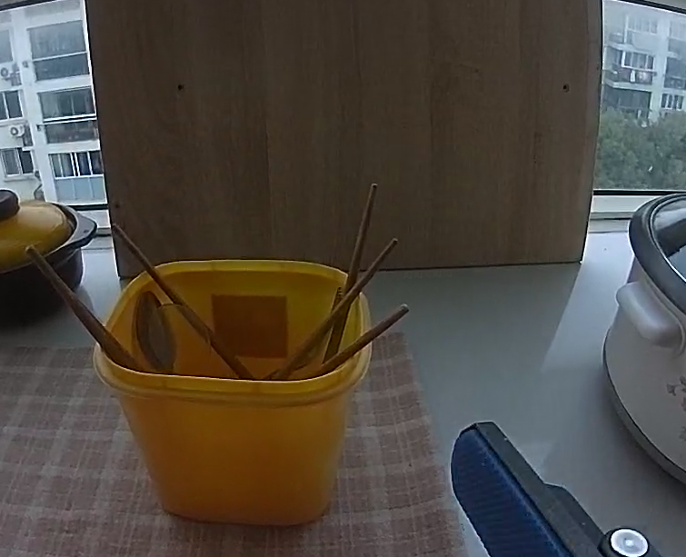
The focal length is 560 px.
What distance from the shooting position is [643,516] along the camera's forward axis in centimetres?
34.8

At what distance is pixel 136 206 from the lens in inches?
22.00

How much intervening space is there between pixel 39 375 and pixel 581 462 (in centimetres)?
46.5

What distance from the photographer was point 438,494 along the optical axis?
36.7 centimetres

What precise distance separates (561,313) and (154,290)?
1.379ft

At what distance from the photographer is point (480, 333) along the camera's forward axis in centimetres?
53.3

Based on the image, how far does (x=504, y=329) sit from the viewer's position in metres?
0.539

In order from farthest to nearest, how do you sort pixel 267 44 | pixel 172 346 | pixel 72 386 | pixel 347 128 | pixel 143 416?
pixel 347 128 > pixel 267 44 > pixel 72 386 > pixel 172 346 > pixel 143 416

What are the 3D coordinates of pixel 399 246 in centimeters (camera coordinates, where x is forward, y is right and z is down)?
(61.6, 6.3, -3.4)

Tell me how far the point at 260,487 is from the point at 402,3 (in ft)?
1.481

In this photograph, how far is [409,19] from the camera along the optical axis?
0.512 m

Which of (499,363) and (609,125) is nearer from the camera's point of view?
(499,363)

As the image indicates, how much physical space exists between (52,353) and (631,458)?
1.711 feet

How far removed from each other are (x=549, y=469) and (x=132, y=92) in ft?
1.667

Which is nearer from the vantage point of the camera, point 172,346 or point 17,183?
point 172,346

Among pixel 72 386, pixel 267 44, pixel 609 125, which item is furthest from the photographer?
pixel 609 125

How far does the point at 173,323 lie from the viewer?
1.148ft

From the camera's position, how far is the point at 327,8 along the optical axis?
0.499m

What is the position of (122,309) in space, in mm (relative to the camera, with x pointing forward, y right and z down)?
(307, -128, 19)

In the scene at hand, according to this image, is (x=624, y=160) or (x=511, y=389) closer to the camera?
(x=511, y=389)

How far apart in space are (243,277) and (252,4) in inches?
11.61

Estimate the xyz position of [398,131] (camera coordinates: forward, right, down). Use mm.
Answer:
(560, 60, -149)

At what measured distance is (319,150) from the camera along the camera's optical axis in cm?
55.9
